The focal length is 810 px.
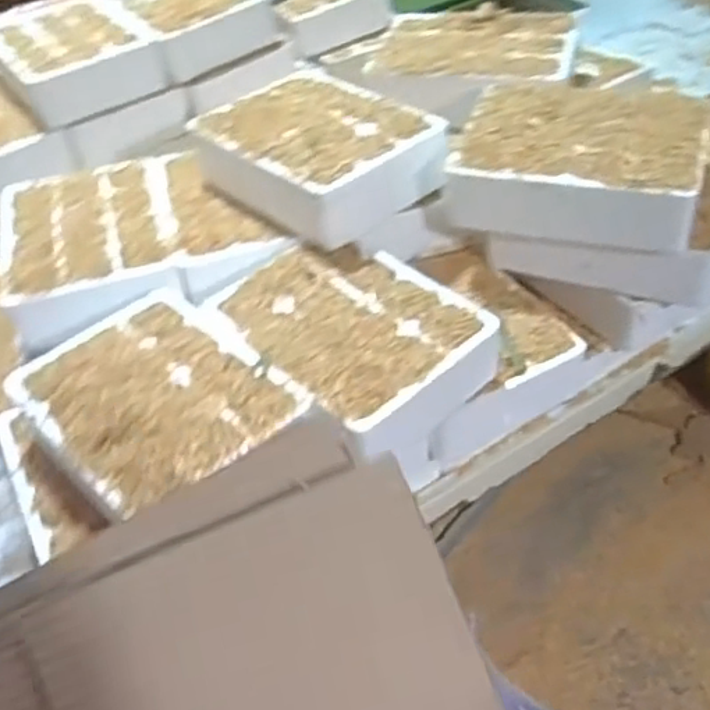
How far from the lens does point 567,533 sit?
1.69 meters

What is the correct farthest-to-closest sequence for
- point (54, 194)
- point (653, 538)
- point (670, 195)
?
point (653, 538)
point (54, 194)
point (670, 195)

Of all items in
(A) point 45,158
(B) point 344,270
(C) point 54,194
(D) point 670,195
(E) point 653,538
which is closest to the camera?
(D) point 670,195

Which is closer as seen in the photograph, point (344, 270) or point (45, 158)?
point (344, 270)

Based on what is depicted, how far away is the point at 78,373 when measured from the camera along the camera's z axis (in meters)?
0.75

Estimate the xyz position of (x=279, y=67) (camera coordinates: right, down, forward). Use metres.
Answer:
(-0.115, -0.437, 1.258)

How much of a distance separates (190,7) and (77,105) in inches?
8.66

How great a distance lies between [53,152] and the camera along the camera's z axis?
44.17 inches

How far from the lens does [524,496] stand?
166.7 cm

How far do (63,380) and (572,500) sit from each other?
49.88 inches

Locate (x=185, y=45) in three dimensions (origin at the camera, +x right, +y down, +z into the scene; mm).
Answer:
(-237, -433, 1161)

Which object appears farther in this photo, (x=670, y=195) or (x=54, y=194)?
(x=54, y=194)

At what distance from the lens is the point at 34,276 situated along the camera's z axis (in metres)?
0.87

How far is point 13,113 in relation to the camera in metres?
1.17

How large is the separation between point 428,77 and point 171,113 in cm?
42.3

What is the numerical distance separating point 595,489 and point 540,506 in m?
0.16

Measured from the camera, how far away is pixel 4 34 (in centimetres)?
117.4

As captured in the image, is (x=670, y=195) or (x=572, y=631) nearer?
(x=670, y=195)

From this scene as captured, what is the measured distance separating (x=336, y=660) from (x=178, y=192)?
726 millimetres

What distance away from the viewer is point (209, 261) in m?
0.88

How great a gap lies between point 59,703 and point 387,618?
0.14 meters

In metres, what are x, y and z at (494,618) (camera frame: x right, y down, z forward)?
(0.273, 0.514, 1.559)

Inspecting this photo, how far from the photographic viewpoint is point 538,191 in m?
0.81
